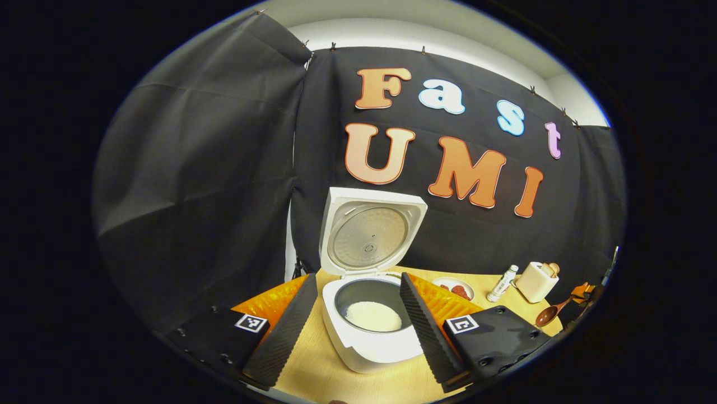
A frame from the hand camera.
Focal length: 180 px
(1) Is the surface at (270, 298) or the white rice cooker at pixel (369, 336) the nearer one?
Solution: The surface at (270, 298)
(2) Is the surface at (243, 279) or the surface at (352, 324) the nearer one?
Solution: The surface at (352, 324)
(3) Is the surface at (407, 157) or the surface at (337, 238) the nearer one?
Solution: The surface at (337, 238)
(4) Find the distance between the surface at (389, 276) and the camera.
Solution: 474 mm
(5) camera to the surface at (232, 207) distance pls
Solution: 535 mm
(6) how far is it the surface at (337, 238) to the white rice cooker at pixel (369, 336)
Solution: 249 mm
